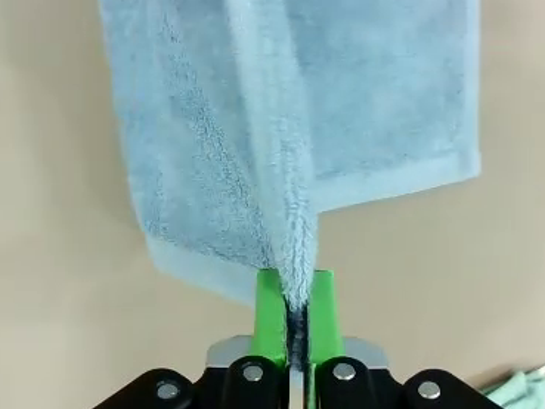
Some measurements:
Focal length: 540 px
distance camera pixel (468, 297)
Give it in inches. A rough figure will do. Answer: About 13 in from the camera.
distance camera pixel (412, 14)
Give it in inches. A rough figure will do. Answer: About 10 in from the camera.
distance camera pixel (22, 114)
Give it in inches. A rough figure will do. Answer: About 9 in from the camera.
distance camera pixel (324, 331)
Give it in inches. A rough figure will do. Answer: About 5 in from the camera.
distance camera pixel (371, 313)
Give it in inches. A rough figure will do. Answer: About 13 in from the camera.
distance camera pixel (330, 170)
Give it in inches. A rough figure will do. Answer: About 11 in from the camera.
